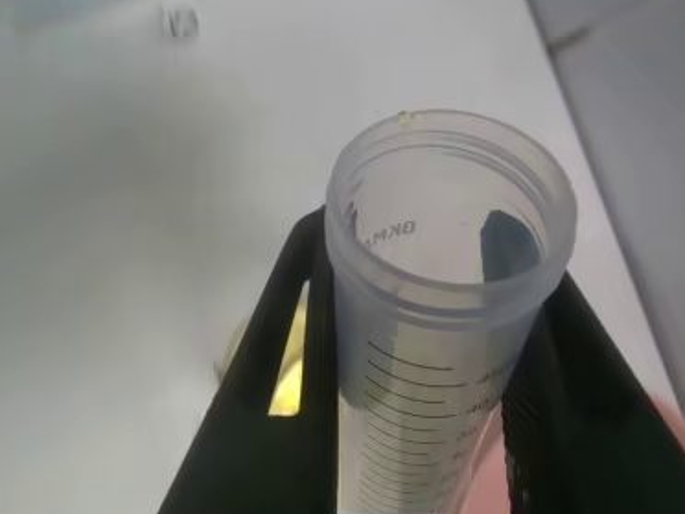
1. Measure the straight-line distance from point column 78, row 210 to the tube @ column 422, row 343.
22.6 cm
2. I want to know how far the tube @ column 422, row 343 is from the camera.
9.2 cm
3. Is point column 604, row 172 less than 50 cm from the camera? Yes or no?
Yes
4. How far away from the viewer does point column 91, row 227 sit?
27.5 cm
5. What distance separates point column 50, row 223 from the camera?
27.0 cm
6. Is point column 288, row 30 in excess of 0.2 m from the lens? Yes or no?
Yes
